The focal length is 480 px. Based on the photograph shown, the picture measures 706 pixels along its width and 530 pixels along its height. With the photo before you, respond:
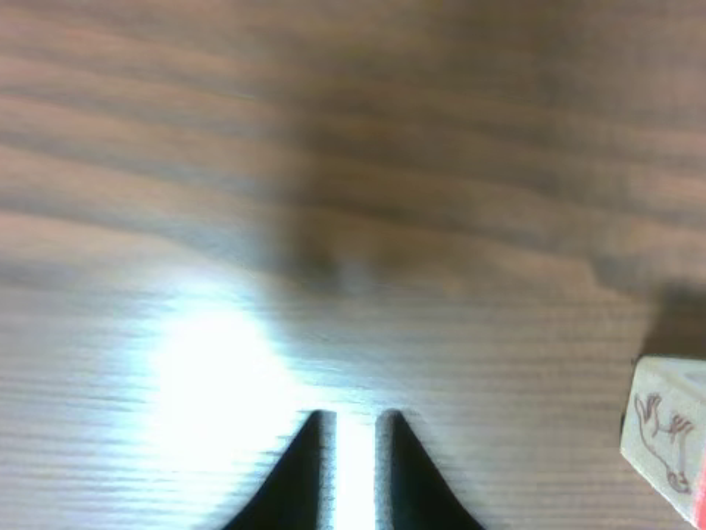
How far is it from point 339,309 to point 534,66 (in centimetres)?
8.3

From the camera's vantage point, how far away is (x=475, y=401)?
142 millimetres

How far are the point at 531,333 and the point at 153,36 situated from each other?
5.13 inches

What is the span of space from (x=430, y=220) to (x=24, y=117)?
0.111 meters

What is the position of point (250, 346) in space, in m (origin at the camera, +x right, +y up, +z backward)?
(-0.029, -0.023, -0.137)

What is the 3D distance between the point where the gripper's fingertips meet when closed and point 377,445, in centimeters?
5.3

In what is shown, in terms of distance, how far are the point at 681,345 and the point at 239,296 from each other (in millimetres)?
130

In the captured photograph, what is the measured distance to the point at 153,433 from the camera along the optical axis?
14.1 centimetres

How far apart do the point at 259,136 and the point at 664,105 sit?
0.109 m

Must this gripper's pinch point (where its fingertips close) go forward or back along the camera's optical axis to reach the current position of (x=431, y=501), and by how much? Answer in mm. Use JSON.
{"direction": "back", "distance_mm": 35}

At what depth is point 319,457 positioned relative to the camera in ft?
0.242

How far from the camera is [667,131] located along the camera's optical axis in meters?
0.129

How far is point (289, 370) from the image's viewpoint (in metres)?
0.138

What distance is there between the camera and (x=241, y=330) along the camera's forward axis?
0.136 meters

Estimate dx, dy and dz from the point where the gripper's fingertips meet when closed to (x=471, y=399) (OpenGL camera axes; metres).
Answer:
(0.036, -0.006, -0.046)

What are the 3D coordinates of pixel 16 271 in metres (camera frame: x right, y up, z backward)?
(-0.093, -0.002, -0.131)

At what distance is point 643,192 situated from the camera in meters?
0.132

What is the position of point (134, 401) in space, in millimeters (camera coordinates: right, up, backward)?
(-64, -40, -139)

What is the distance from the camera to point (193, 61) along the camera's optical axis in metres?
0.123

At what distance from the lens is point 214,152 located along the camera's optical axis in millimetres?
127

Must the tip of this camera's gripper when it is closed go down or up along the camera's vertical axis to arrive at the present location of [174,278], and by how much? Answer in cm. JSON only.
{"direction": "up", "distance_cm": 3.0}
